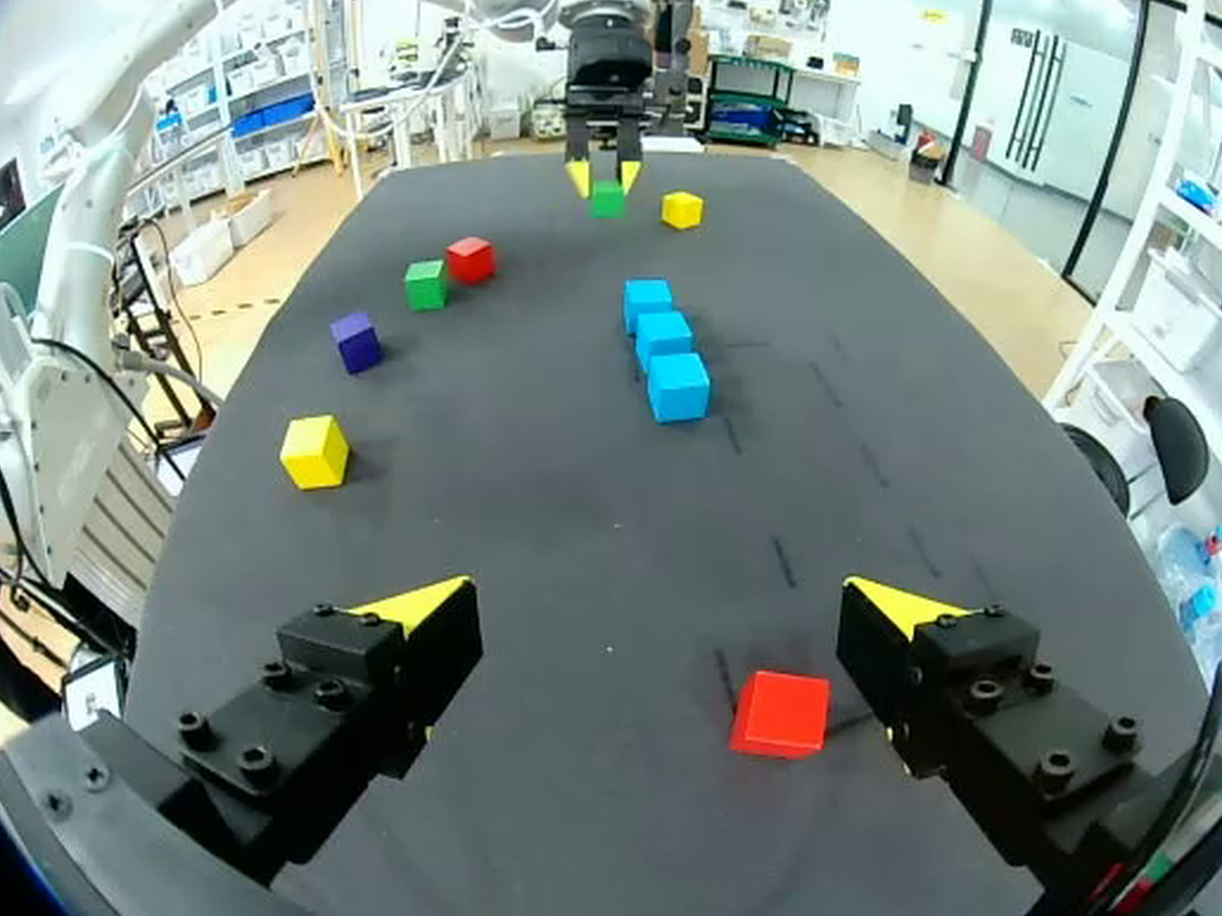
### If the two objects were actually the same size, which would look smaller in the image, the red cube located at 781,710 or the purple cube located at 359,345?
The purple cube

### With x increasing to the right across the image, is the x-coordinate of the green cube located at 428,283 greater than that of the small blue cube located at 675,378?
No

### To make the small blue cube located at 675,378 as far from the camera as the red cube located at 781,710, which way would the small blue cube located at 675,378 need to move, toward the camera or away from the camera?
Toward the camera

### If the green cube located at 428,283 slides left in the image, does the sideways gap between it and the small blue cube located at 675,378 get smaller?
No

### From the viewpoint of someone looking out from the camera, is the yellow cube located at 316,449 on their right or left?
Left

